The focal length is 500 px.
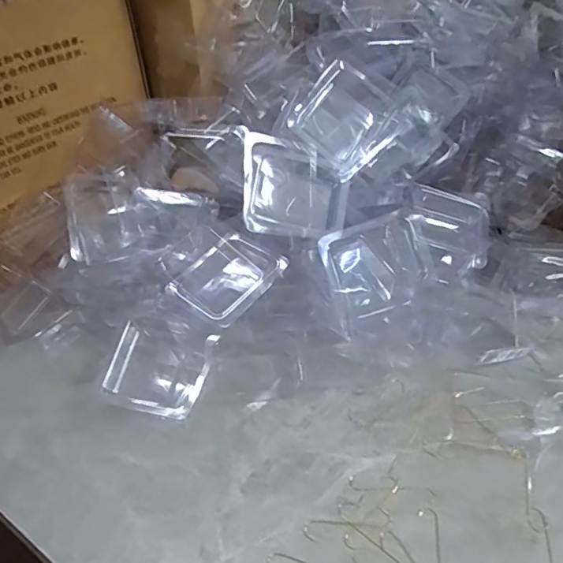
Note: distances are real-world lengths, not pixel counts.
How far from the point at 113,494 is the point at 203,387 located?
11.3 centimetres

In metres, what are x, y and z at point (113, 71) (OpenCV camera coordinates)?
(-0.186, -0.234, 0.552)

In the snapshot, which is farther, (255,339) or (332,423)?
(255,339)

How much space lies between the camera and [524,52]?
0.56m

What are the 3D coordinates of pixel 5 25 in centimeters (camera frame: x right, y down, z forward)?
(-25.4, -23.5, 45.6)

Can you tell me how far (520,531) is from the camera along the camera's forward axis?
35.5 cm

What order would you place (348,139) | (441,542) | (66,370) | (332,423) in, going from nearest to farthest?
(441,542) → (332,423) → (66,370) → (348,139)

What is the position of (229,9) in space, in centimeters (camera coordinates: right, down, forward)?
(-5.9, -30.5, 55.5)

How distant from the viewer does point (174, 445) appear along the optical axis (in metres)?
0.41

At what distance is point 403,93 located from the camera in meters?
0.54

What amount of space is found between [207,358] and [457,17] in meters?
0.46

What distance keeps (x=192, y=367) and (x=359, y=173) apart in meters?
0.26

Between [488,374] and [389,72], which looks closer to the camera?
[488,374]

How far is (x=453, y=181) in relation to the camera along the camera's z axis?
592mm

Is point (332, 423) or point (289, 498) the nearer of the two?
point (289, 498)

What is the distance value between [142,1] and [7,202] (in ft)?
0.86

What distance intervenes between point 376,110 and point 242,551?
0.43 metres

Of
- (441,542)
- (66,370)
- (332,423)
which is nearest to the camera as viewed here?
(441,542)

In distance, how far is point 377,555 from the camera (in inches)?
13.52

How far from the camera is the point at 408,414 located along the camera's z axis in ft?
1.41

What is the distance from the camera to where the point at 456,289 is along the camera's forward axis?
0.51 meters

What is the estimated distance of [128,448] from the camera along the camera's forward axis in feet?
1.36

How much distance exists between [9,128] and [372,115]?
1.223 feet
